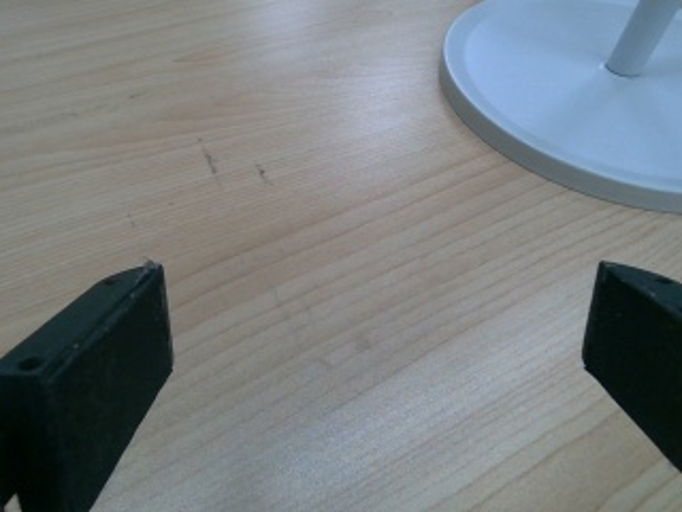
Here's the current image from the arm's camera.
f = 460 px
Estimate the distance from the camera to the point at (96,455). (Unit: cm) Just the number.
6.9
Am I right that the point at (286,299) is closer to the camera than the point at (267,107), or not?
yes
What distance separates the point at (96,455) from the point at (267,107)? (Unit: cm) Just the number.
21.8
